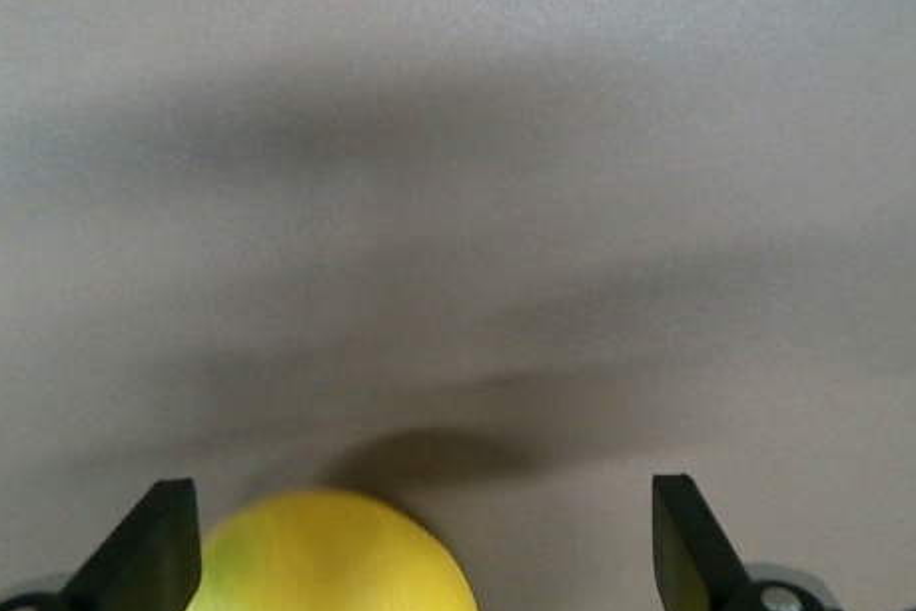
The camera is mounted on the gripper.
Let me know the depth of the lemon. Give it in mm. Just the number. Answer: 152
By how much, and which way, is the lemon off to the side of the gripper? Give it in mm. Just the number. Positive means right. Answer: -19
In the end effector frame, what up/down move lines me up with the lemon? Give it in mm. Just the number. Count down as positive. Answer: 14
